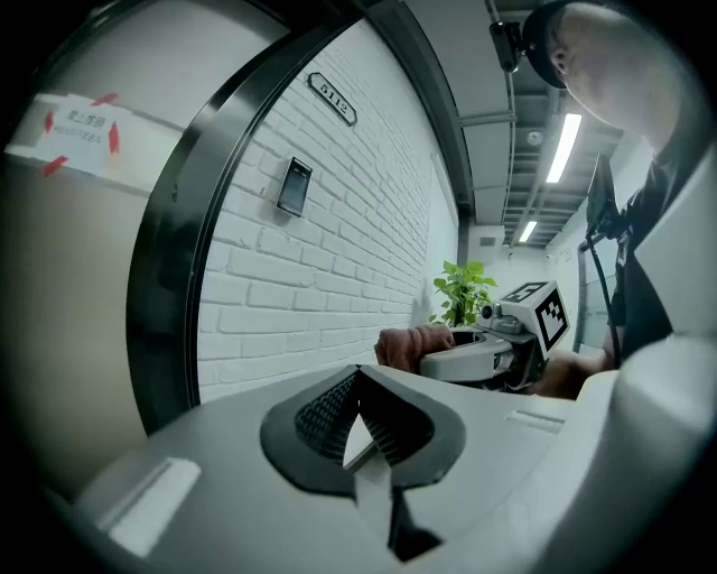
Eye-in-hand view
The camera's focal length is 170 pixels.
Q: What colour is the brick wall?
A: White
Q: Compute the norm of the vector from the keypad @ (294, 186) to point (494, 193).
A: 318.5 cm
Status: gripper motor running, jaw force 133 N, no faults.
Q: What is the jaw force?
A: 133 N
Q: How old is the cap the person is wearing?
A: Can't tell from the photo
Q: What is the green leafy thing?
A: A plant
